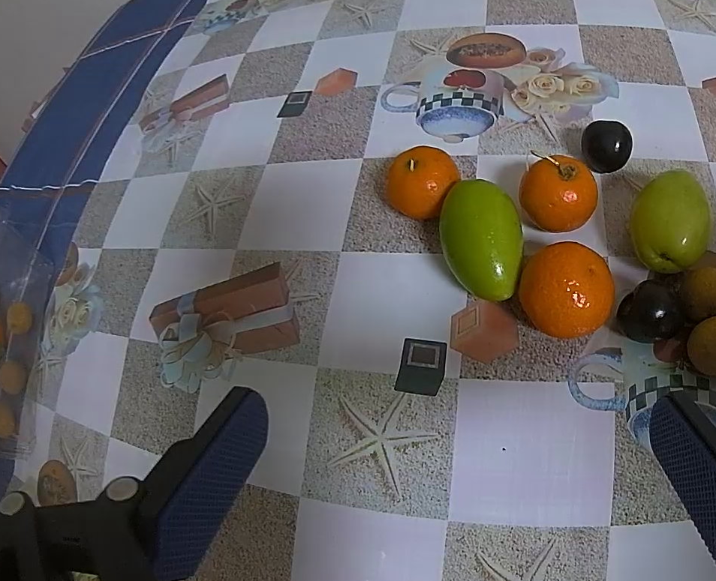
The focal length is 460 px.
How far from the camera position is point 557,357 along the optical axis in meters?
0.180

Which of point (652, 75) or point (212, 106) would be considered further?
point (212, 106)

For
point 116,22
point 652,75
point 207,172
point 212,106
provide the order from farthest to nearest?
point 116,22
point 212,106
point 207,172
point 652,75

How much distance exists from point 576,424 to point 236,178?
23.9cm

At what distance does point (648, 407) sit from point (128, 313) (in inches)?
11.32

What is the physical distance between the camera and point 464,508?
169mm

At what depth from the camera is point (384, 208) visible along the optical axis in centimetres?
23.9

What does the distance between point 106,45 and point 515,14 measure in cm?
52.4

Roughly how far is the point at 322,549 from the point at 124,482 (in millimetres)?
131

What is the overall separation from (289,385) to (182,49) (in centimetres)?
36.0

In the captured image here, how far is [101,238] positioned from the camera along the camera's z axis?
309mm

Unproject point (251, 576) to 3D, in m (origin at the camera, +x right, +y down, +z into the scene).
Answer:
(-0.056, 0.133, 0.183)

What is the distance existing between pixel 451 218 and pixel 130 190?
25.8cm

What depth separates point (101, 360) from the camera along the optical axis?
0.861 feet

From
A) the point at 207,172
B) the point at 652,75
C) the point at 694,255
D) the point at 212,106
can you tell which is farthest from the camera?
the point at 212,106

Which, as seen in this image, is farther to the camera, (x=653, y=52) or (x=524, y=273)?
(x=653, y=52)

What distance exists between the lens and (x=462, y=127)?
245mm

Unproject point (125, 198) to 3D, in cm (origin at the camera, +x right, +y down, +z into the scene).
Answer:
(-18.2, -6.5, 31.9)

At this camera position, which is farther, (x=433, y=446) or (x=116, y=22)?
(x=116, y=22)

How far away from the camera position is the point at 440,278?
21.3cm

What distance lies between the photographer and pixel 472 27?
0.279 m

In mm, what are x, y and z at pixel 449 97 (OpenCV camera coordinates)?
(52, -116, 256)

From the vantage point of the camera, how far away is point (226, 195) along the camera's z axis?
28.1cm
